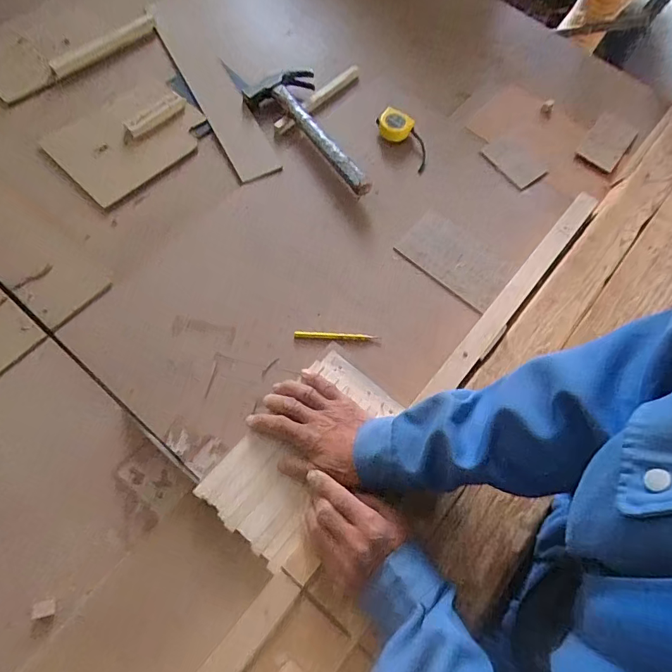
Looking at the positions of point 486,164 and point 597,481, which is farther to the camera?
point 486,164

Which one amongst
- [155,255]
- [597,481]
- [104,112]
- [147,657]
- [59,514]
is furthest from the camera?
[104,112]

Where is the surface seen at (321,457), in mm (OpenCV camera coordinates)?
(-16, 137, 496)

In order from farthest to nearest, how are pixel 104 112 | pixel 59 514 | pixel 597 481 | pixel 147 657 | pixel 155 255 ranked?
pixel 104 112 > pixel 155 255 > pixel 59 514 > pixel 147 657 > pixel 597 481

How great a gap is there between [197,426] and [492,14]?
0.968 meters

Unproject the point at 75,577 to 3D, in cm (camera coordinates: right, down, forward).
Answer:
(-29.4, 27.3, 49.6)

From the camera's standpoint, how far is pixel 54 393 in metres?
0.567

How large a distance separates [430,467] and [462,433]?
49mm

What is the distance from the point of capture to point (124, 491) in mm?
531

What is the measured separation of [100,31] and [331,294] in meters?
0.629

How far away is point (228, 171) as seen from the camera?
71.3cm

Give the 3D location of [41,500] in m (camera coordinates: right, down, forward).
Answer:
(-0.351, 0.196, 0.524)

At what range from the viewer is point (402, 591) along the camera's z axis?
0.424m

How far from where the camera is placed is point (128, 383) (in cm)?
57.9

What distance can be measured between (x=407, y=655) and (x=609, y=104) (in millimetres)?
965

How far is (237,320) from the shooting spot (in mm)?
625

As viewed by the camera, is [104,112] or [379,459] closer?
[379,459]

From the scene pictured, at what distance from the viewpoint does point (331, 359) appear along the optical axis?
0.593m

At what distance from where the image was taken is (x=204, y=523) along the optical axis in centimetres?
51.2

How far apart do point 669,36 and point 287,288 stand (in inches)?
88.08

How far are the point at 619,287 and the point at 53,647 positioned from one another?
858 mm

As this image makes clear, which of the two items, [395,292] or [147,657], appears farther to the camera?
[395,292]

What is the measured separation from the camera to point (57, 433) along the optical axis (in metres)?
0.552
